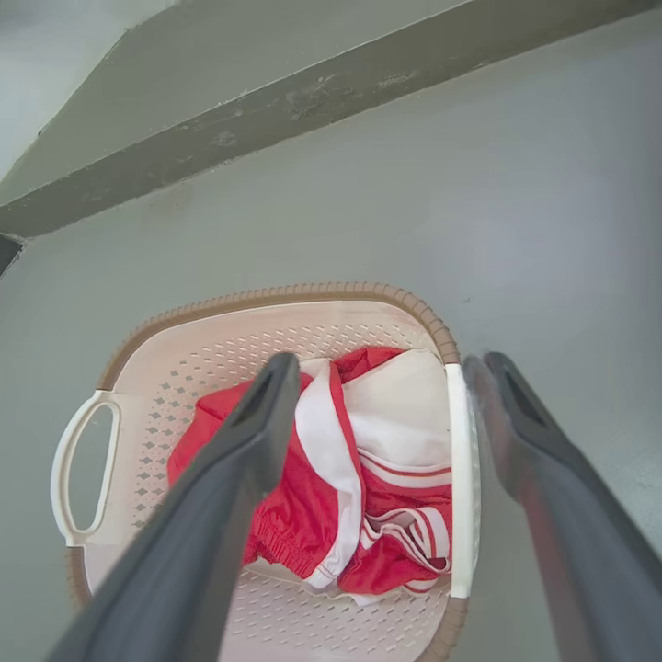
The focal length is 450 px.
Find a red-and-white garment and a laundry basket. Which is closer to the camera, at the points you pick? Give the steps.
Red-and-white garment: at (353, 520), depth ≈ 32.4 cm
Laundry basket: at (201, 348), depth ≈ 36.2 cm
Depths: 32.4 < 36.2
Answer: red-and-white garment
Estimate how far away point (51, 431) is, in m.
0.560
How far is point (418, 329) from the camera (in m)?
0.288
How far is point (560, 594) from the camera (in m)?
0.066
